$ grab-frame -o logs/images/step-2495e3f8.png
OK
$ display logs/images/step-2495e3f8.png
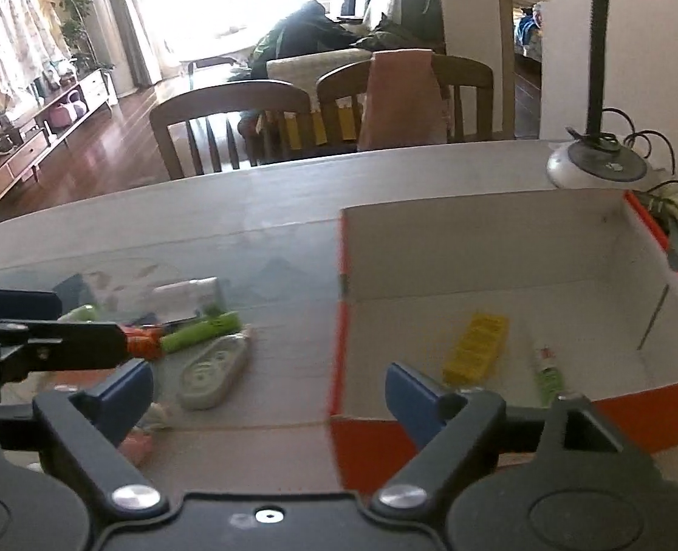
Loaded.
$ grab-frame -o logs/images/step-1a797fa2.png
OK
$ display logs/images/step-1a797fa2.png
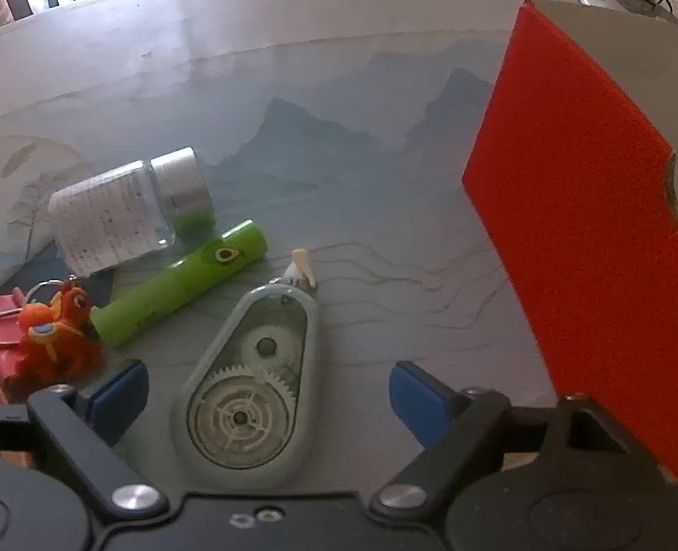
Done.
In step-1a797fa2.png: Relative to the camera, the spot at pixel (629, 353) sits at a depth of 131 millimeters.
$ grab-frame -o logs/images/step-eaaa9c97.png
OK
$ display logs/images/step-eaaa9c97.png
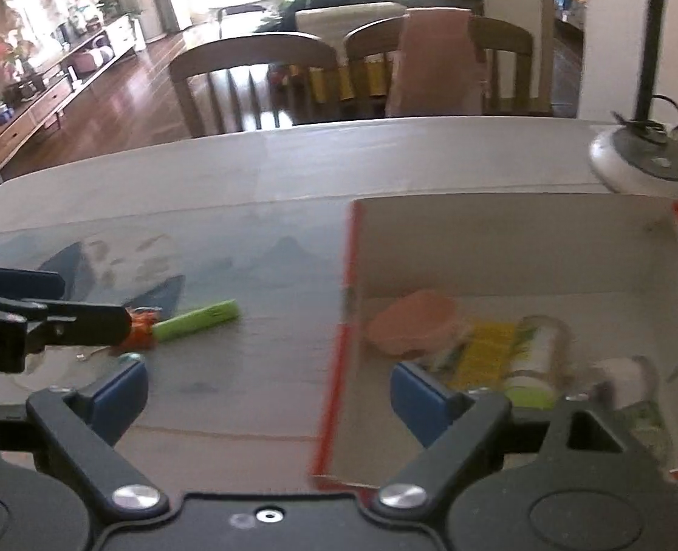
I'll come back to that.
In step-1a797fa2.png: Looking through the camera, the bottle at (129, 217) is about 166 millimeters away.
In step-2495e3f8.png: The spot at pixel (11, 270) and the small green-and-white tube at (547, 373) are 728 millimeters apart.
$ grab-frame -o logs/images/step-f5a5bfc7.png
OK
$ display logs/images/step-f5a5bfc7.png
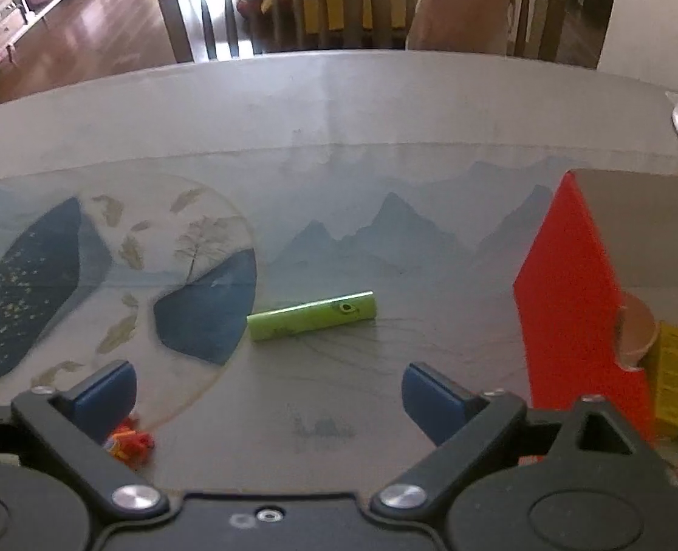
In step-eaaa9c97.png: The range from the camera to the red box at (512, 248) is 347 millimeters.
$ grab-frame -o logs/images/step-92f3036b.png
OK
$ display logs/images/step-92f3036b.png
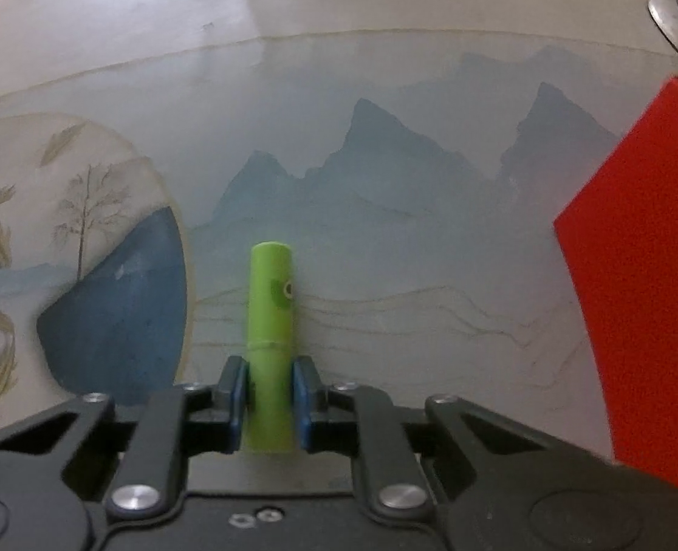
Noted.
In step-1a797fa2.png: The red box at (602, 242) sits 138 millimeters from the camera.
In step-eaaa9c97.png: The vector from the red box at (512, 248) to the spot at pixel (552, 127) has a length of 338 millimeters.
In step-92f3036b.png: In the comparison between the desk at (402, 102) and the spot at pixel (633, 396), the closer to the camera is the spot at pixel (633, 396).
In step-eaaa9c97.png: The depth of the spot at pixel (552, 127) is 574 millimeters.
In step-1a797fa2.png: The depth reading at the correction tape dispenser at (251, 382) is 157 millimeters.
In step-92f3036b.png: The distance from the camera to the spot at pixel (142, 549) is 44 millimeters.
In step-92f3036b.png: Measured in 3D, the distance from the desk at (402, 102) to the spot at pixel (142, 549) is 239 millimeters.
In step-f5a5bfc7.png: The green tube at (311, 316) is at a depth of 277 millimeters.
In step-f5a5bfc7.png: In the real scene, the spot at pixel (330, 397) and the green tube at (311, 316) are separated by 51 millimeters, point to point.
